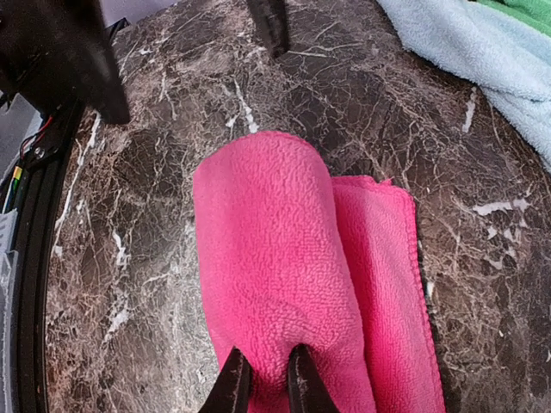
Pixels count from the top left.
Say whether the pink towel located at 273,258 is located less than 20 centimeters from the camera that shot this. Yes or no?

Yes

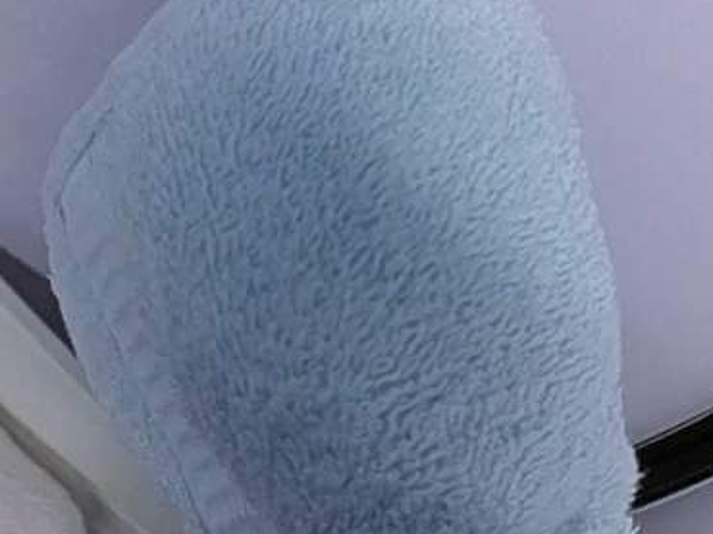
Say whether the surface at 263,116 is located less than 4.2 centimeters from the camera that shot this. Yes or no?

No

